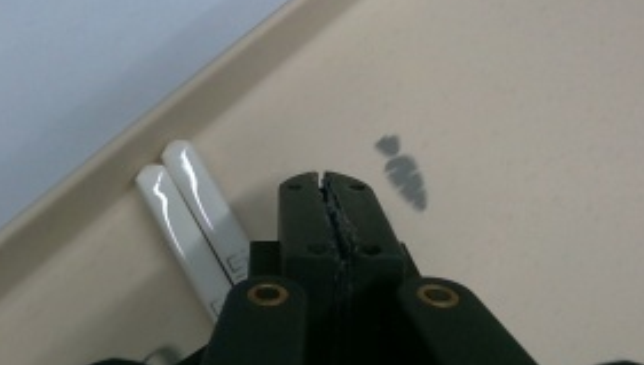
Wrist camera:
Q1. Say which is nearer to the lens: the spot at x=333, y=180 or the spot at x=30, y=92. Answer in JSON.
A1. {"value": "spot at x=333, y=180"}

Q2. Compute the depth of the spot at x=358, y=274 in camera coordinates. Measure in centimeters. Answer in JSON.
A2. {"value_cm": 7.7}

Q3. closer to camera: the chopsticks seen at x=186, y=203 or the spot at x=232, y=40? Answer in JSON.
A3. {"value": "chopsticks seen at x=186, y=203"}

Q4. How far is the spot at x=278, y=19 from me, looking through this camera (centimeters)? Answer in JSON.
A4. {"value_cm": 12.7}

